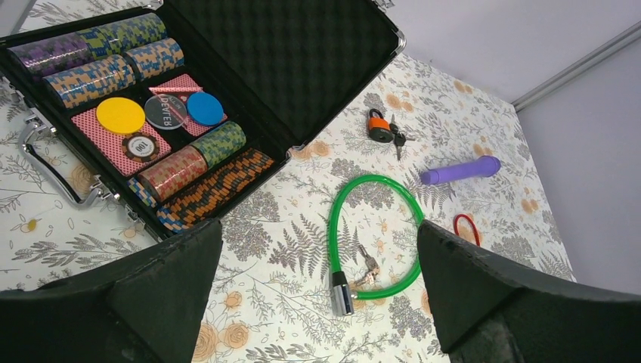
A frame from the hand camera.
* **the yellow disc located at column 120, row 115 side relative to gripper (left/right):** left
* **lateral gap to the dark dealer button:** left 0.198 m
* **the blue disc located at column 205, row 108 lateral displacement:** left 0.157 m
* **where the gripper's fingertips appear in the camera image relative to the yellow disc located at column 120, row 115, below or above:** below
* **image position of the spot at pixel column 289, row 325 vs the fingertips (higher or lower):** lower
